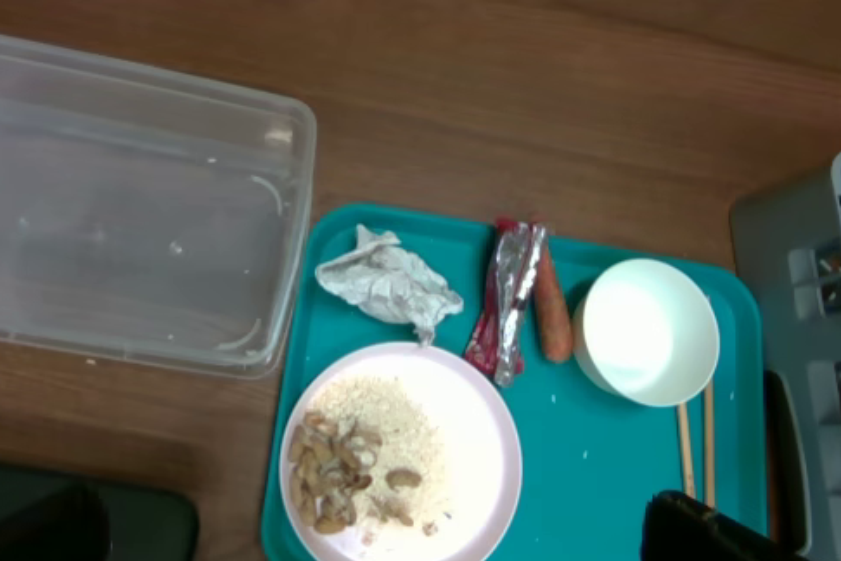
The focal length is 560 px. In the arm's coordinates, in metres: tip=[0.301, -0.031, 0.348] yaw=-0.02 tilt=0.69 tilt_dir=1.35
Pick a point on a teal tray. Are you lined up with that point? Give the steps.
Teal tray: pixel (601, 442)
Spot straight below the gripper: (299, 454)
Error right in the image ≈ 0.252 m
Error up in the image ≈ 0.011 m
Image right, in the arm's axes = (cos(yaw), sin(yaw)) = (cos(-0.02), sin(-0.02)) = (1.000, -0.020)
Image up, in the arm's axes = (-sin(yaw), cos(yaw)) = (0.020, 1.000)
Move = error right * image right + error up * image up = 0.252 * (1.000, -0.020) + 0.011 * (0.020, 1.000) = (0.252, 0.006) m
New position = tip + move = (0.301, -0.031) + (0.252, 0.006) = (0.553, -0.025) m
Length of the move = sqrt(0.252^2 + 0.006^2) = 0.252 m
Lined up (within 0.02 m)? 0.252 >= 0.02, so no
